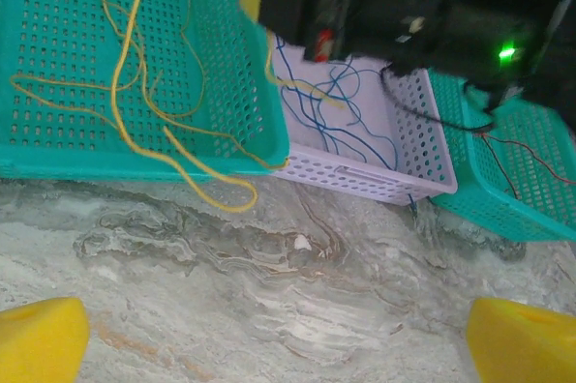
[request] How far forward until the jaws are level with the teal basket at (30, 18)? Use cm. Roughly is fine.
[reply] 34 cm
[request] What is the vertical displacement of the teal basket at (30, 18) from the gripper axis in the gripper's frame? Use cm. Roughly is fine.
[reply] 5 cm up
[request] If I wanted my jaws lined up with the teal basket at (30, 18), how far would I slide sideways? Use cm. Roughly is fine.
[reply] 25 cm left
